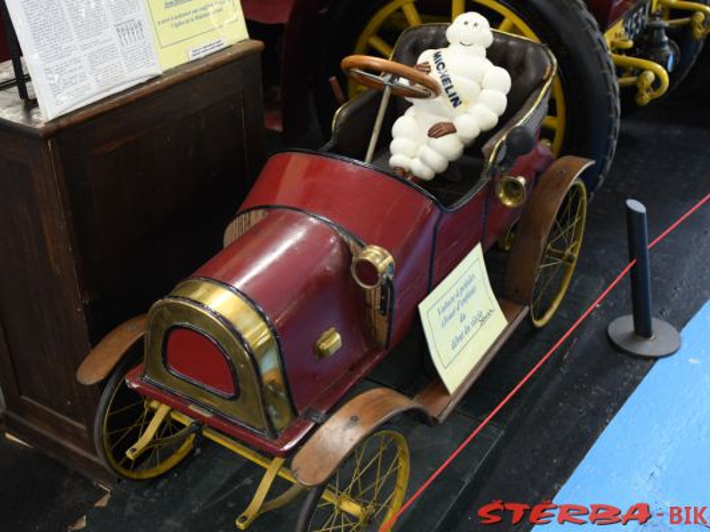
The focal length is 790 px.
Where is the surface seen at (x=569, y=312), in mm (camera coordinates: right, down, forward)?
(657, 143, 2436)

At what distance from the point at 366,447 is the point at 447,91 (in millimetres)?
899

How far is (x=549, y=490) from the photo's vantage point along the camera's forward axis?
197cm

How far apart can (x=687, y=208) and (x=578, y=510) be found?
1.74m

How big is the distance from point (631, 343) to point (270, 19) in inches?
67.2

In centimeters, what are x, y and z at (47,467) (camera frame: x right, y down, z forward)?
(-78, 51, 201)

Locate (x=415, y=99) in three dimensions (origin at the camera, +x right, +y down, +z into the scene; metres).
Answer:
(0.15, -0.41, 1.97)

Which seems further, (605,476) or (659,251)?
(659,251)

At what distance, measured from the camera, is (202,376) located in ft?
5.12

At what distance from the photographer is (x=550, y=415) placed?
2204 millimetres

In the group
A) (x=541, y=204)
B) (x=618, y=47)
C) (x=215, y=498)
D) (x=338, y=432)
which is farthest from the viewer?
(x=618, y=47)

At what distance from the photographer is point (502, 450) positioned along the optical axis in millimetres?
2036

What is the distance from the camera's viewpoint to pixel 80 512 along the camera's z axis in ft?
6.19

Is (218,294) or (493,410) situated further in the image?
(493,410)

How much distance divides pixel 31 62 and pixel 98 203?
1.08 ft

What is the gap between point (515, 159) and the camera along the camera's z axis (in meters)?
2.04

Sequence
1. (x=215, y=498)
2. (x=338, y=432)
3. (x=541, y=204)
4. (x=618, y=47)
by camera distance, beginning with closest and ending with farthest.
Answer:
(x=338, y=432), (x=215, y=498), (x=541, y=204), (x=618, y=47)

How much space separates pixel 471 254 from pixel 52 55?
3.47ft

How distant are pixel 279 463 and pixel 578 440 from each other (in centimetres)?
93

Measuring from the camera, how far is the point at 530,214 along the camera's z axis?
2183mm

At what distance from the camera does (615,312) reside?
2.63 m

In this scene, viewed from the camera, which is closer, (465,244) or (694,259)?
(465,244)

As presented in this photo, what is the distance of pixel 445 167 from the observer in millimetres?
2027
